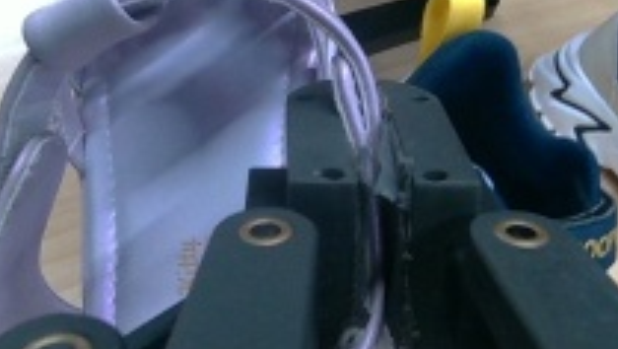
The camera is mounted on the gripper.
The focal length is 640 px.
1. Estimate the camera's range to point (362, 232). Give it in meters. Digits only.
0.090
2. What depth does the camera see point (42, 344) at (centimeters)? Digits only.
6.2
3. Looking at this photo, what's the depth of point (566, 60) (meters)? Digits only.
0.381
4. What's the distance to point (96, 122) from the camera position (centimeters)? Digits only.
12.8
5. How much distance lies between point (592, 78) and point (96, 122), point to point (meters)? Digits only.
0.315
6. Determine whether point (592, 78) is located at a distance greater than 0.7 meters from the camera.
Nope.
